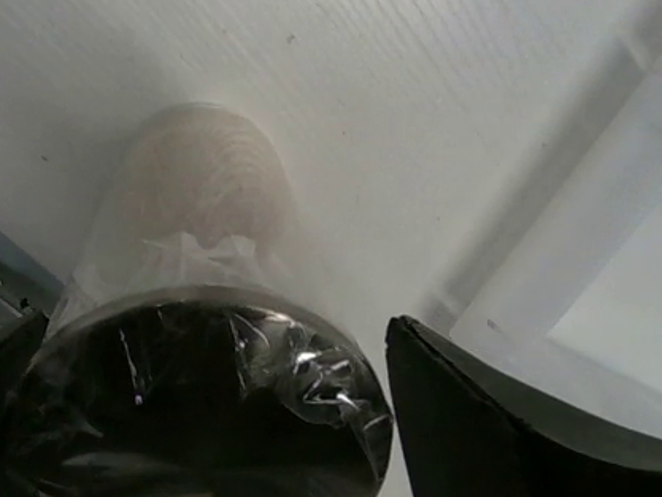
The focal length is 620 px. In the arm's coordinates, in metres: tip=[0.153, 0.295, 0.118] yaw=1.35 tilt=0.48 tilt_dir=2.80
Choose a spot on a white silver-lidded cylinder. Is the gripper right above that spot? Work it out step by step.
White silver-lidded cylinder: at (199, 424)
Spot straight below the gripper: (220, 327)
Gap right in the picture ≈ -0.005 m
Gap up in the picture ≈ 0.011 m, after correcting for the viewing angle (in raw pixels, the point is below the landing spot)
Picture right, in the arm's axes = (cos(yaw), sin(yaw)) = (cos(1.35), sin(1.35)) = (0.219, 0.976)
Picture up, in the arm's axes = (-sin(yaw), cos(yaw)) = (-0.976, 0.219)
Move = gap right × picture right + gap up × picture up = -0.005 × (0.219, 0.976) + 0.011 × (-0.976, 0.219) = (-0.012, -0.002) m
Goal = tip + move = (0.153, 0.295) + (-0.012, -0.002) = (0.141, 0.293) m
Distance to move = √((-0.012)² + (-0.002)²) = 0.012 m
Lined up (within 0.02 m)? 0.012 < 0.02, so yes
